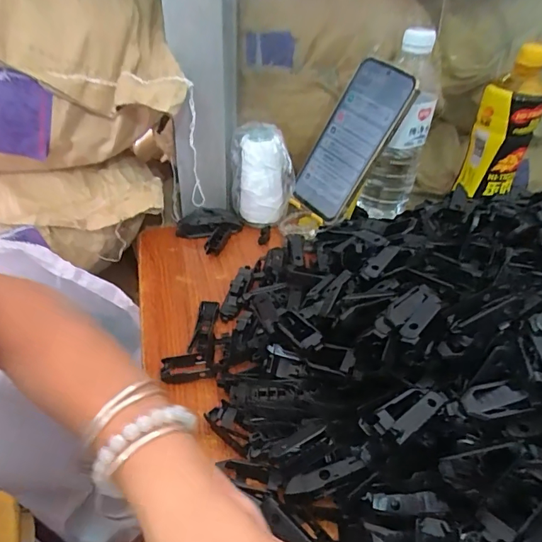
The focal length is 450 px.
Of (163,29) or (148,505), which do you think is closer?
(148,505)

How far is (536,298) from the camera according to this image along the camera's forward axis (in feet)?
1.015

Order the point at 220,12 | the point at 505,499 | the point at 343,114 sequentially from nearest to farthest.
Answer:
the point at 505,499 < the point at 220,12 < the point at 343,114

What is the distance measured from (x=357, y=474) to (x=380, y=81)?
408 millimetres

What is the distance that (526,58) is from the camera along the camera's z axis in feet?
1.781

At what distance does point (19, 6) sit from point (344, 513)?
515 millimetres

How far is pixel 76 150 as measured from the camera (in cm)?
52.0

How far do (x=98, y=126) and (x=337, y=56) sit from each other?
12.04 inches

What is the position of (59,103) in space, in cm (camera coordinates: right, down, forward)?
(-21.3, -16.6, 47.0)

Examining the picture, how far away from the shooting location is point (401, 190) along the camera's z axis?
0.582 meters

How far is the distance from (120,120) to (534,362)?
1.475 feet

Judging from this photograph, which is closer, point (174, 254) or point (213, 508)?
point (213, 508)

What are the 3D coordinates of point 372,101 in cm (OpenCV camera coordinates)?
(10.9, -18.0, 51.8)

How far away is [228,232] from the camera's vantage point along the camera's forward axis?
0.547m

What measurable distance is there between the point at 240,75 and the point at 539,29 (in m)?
0.409

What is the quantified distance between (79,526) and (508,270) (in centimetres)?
69.8

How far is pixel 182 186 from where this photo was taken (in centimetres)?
58.7

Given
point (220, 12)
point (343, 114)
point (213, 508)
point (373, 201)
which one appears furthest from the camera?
point (373, 201)

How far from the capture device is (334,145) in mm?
536

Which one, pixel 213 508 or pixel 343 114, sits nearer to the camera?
pixel 213 508

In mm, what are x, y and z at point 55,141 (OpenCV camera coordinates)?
(-236, -138, 505)

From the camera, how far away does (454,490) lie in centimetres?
26.0

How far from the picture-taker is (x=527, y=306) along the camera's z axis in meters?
0.307
